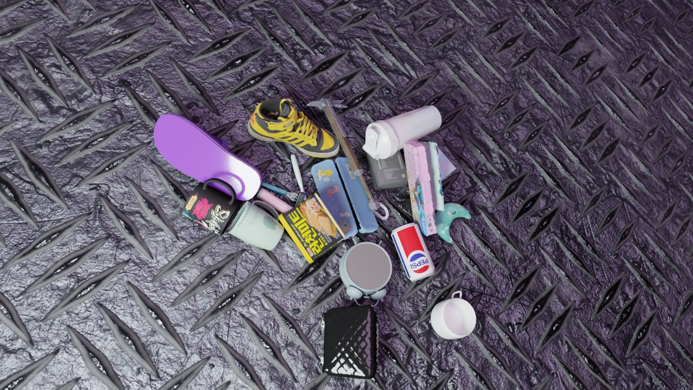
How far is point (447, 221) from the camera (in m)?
1.28
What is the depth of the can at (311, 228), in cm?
113.8
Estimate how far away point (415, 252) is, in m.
1.18
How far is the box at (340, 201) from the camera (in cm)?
121.9
